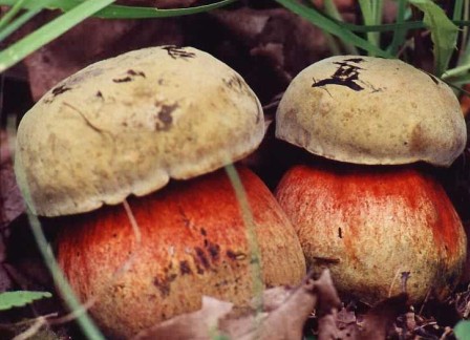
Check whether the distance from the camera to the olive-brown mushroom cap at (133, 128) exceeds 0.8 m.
no

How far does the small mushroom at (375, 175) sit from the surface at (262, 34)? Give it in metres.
0.162 m

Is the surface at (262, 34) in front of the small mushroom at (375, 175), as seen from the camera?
no

